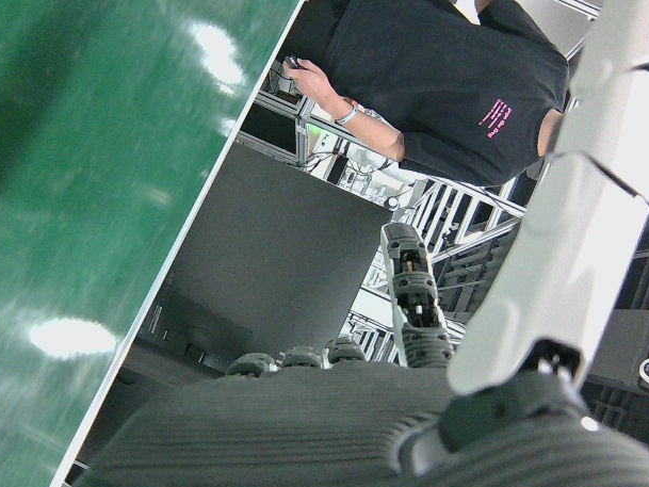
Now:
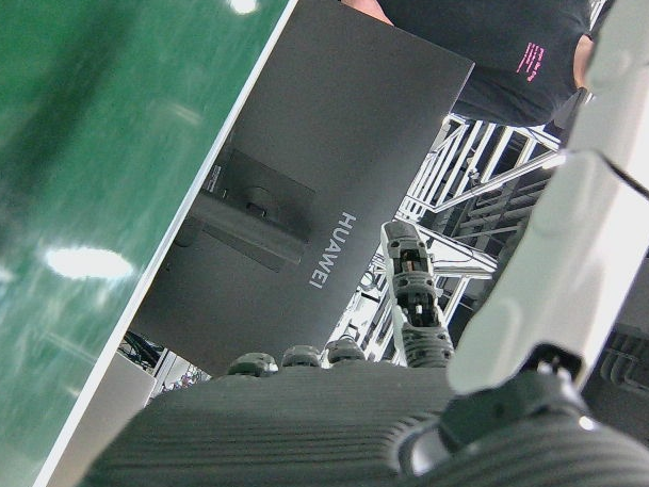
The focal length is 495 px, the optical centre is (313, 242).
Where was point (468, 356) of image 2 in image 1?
on the gripper
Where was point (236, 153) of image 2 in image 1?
[175, 294]
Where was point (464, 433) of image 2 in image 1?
on the gripper
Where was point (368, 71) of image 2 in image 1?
[297, 219]
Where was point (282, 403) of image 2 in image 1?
on the gripper
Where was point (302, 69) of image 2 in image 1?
[235, 217]
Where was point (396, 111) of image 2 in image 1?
[326, 256]
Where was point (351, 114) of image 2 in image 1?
[283, 258]
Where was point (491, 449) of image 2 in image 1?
on the gripper
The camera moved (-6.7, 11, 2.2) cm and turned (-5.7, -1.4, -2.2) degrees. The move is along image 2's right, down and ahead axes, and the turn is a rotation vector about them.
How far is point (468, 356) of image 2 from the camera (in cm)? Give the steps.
In image 1: it moves with the camera, so can't triangulate
Depth by eye ≈ 7.5 cm
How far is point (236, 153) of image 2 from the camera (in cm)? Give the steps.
In image 1: (175, 294)
Lens distortion: small
With the camera's turn undone = (175, 294) rotated by (5.7, 1.4, 2.2) degrees = (188, 239)
Shift in y = 239 − 153 = 86 px
Pixels from centre = 239 − 242 = -3 px
Depth = (focal length × move down − pixels from centre × move ahead) ÷ shift = (495 × 11 − (-3) × 2.2) ÷ 86 = (5445 − (-6.6)) ÷ 86 = 5451.6 ÷ 86 = 63.4 cm
